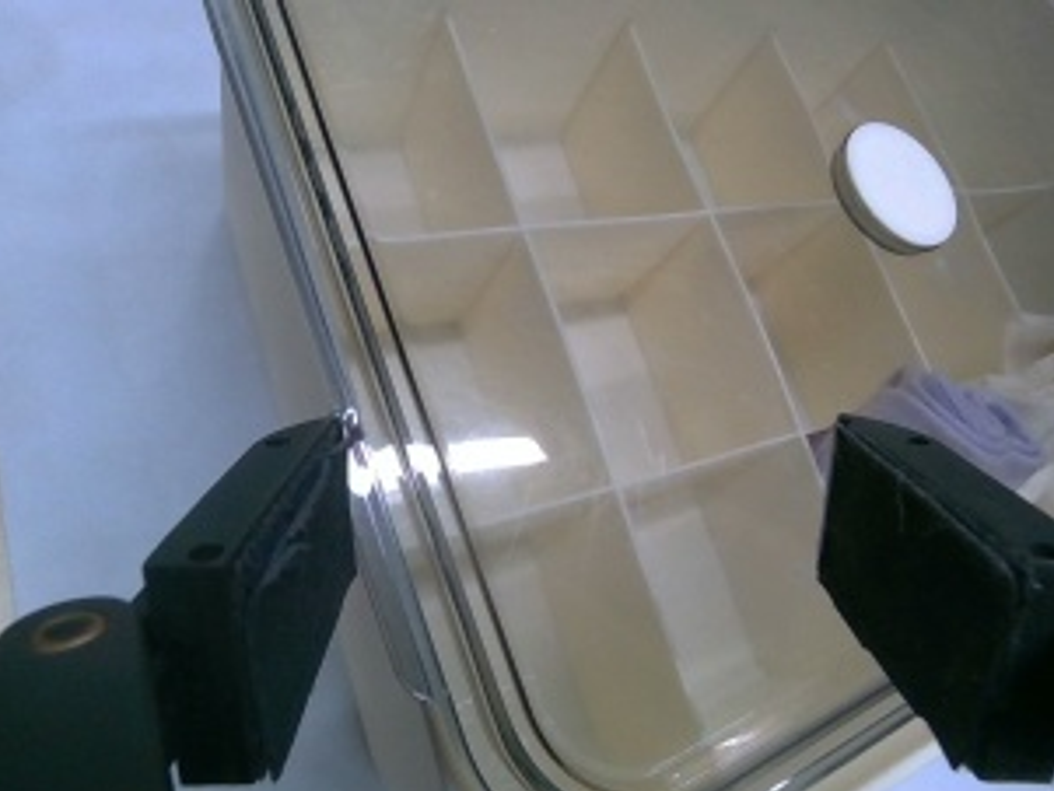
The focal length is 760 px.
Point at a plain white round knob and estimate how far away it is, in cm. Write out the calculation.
Location: (894, 187)
Endpoints: (846, 140), (945, 239)
Size in pixels = √((945 - 846)² + (239 - 140)²) = 140 px
Physical size ≈ 3.4 cm
Distance from the camera = focal length × physical size / size in pixels = 760 × 3.4 / 140 = 18.5 cm
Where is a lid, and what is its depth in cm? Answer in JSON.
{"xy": [621, 306], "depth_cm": 24.0}
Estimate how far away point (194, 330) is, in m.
0.189
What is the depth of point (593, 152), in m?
0.239
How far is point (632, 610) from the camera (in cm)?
16.5
